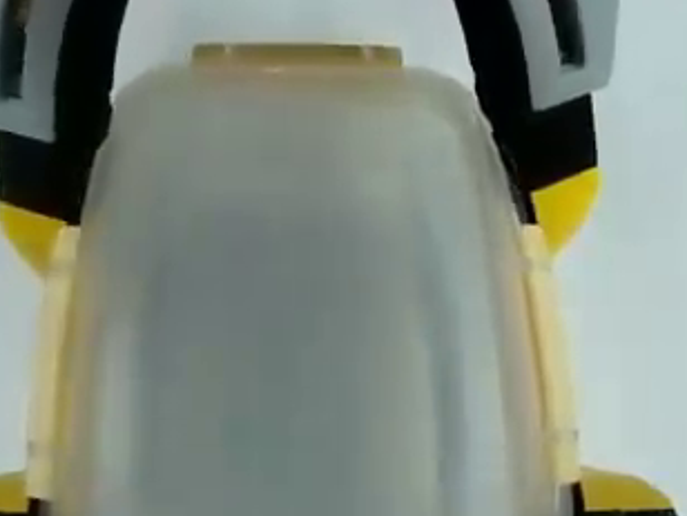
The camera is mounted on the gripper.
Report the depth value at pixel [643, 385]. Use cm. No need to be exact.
18 cm.
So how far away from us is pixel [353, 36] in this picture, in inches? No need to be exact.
Maybe 9 in.
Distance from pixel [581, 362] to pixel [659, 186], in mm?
It comes to 128 mm.
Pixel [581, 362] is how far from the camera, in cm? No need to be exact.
That's 18 cm.
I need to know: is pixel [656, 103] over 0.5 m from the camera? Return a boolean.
false
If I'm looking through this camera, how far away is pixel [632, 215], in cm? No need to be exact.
22 cm or so.
